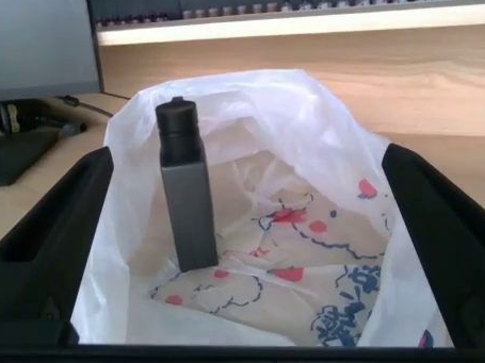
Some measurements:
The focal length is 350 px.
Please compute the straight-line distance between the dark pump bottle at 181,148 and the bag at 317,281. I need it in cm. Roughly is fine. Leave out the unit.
15
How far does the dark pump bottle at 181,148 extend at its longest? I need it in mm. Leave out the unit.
144
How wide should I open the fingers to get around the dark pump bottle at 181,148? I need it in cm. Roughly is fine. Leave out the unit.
3
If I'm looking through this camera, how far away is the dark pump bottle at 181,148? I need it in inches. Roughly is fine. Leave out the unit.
11
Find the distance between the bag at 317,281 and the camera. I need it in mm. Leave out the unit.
280
